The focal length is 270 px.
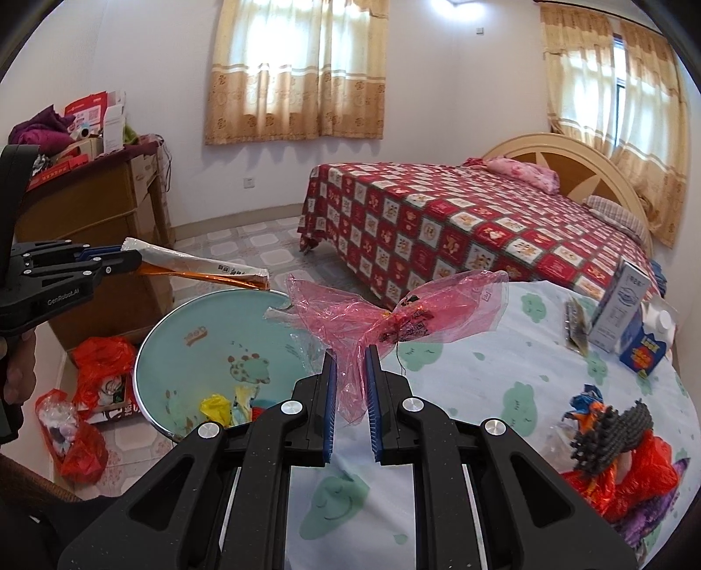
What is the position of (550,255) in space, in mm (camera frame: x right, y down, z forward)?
(486, -77, 511)

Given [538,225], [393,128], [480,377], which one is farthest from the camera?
[393,128]

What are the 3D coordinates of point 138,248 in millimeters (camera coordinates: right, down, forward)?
(-178, -34, 180)

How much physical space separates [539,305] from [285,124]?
202.1 cm

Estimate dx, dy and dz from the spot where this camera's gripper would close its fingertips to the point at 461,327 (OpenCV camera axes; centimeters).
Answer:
(6.2, -1.4, 1.1)

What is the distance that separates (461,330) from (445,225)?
64.5cm

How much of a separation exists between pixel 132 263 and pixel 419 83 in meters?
2.964

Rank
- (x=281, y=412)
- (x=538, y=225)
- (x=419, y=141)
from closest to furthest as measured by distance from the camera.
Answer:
1. (x=281, y=412)
2. (x=538, y=225)
3. (x=419, y=141)

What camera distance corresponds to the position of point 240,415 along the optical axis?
14.23 inches

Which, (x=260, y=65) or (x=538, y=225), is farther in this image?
(x=260, y=65)

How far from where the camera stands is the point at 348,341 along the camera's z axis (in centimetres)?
12.7

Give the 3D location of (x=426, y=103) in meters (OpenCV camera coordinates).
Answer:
(0.835, -1.932, 2.263)

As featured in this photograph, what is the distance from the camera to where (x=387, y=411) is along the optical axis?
74 mm

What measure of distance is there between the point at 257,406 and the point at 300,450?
38.4cm

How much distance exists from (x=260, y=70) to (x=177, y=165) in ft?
3.014

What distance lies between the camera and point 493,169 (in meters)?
1.841

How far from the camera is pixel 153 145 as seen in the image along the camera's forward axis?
1.006 m

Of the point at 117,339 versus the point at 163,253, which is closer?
the point at 163,253

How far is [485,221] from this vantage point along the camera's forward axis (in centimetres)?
65.4

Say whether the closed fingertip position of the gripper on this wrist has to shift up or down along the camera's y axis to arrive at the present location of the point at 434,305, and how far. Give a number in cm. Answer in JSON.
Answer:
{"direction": "up", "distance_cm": 2.7}

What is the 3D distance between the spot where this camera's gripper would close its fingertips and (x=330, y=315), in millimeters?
26

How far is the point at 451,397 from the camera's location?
208mm

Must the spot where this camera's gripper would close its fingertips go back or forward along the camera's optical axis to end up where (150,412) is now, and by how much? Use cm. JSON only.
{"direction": "forward", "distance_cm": 4.8}

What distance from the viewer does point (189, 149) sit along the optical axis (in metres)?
1.526

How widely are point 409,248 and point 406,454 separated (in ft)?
2.812

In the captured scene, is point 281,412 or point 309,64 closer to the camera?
point 281,412

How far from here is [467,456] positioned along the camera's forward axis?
0.060 metres
